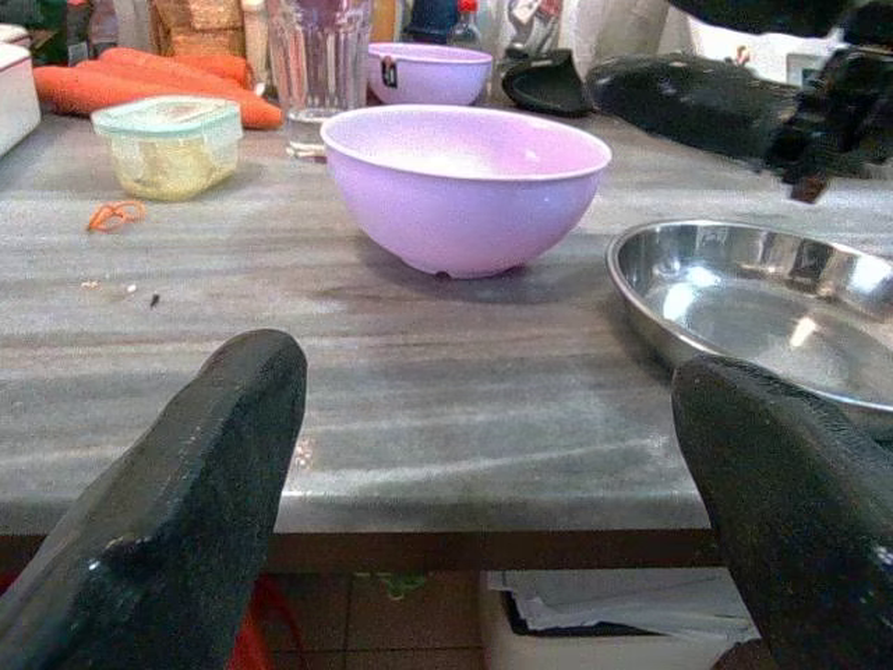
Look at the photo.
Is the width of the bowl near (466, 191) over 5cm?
yes
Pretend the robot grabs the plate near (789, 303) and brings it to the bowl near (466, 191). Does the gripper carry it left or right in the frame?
left
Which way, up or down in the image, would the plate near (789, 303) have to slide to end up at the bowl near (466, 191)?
up
